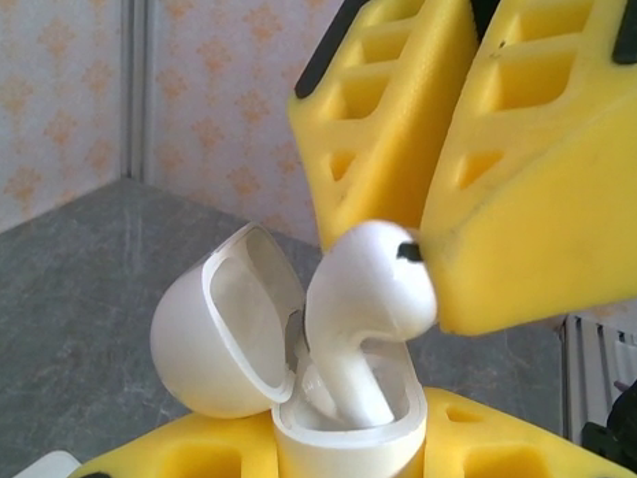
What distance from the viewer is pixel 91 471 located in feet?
0.214

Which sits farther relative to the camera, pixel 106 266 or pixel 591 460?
pixel 106 266

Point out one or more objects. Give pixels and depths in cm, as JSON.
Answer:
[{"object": "rounded white plastic charging case", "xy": [348, 463], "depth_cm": 6.6}, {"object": "small white bent-stem plastic earbud", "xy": [371, 299], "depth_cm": 6.0}]

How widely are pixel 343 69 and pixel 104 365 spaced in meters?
0.517

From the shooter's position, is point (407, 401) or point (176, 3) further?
point (176, 3)

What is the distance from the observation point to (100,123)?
0.838m

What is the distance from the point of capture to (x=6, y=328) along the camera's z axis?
56.1 cm

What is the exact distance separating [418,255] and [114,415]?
495 mm

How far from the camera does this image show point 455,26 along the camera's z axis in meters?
0.093

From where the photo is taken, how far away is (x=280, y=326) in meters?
0.085

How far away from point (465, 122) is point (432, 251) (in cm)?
1.9

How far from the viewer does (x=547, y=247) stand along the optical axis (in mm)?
64

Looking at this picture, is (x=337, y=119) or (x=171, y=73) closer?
(x=337, y=119)

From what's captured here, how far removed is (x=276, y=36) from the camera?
0.750 metres

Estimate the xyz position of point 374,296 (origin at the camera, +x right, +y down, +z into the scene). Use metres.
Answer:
(0.006, 0.006, 0.060)

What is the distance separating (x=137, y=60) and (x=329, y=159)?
2.738ft

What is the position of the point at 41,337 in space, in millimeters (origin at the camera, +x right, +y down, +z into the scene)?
(-278, 99, 557)

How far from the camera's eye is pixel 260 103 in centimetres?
80.2
